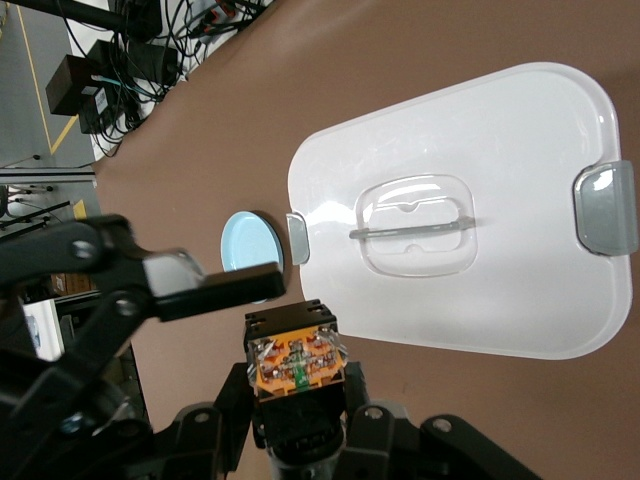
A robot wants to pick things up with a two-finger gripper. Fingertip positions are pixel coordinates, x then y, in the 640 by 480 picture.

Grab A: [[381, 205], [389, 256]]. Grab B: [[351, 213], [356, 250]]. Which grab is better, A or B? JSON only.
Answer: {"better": "A", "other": "off_balance"}

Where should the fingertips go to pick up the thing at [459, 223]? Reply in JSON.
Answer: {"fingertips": [[398, 215], [402, 243]]}

